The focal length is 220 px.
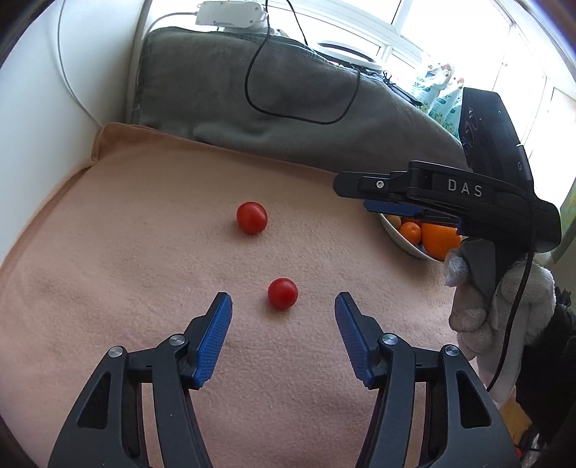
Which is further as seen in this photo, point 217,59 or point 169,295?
point 217,59

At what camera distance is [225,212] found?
232mm

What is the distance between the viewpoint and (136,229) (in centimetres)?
17.6

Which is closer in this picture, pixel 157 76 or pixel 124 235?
pixel 124 235

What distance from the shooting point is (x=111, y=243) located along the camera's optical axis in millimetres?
155

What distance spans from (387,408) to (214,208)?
22.9 cm

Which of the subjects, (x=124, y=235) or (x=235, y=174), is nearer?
(x=124, y=235)

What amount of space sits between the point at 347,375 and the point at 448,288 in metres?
0.234

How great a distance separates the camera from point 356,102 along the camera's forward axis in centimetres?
27.5

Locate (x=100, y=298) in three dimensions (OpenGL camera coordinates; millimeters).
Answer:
(-137, -45, -119)

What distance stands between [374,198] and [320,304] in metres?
0.101

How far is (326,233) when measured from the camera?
258 mm

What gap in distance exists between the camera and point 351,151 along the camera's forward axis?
314 millimetres

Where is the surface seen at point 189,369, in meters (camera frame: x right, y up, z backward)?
(-0.033, -0.045, -0.063)

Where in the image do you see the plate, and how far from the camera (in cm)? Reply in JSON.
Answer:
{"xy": [400, 241], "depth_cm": 26.9}

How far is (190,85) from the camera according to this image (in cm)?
24.8

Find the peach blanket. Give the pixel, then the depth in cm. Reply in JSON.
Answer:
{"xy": [143, 252], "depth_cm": 16.4}

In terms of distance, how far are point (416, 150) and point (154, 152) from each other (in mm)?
433

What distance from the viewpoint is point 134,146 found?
25.2 cm
